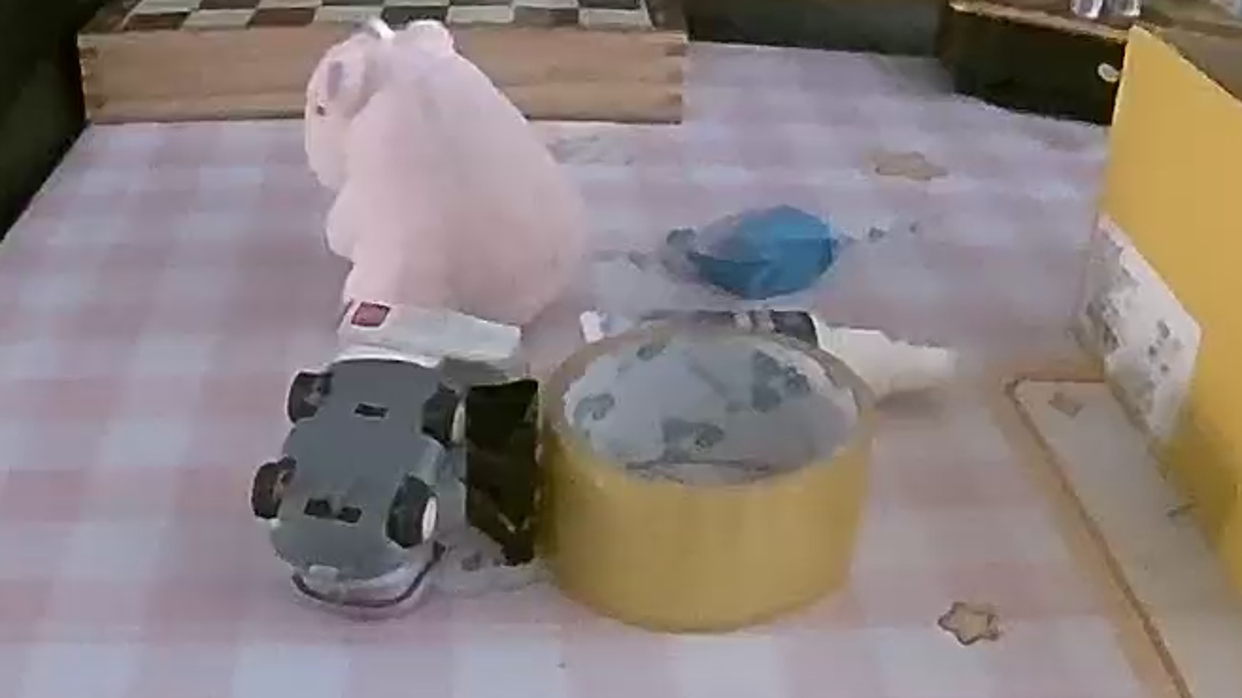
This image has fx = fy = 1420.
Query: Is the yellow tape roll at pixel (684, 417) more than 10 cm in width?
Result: No
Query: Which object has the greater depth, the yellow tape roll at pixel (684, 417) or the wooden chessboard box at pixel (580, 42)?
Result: The wooden chessboard box
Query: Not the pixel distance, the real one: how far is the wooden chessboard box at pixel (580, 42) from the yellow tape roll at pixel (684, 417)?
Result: ~30.4 cm
